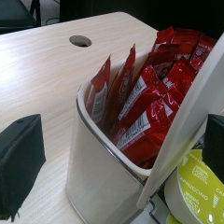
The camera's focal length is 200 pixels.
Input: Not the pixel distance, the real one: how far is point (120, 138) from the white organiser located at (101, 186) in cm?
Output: Approx. 3.4cm
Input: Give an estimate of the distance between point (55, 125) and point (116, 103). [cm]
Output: Approx. 15.2cm
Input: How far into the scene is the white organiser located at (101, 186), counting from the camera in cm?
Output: Approx. 13.4cm
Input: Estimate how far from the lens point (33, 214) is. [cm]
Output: Approx. 19.4cm
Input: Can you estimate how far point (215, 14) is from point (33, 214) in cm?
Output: Approx. 95.6cm
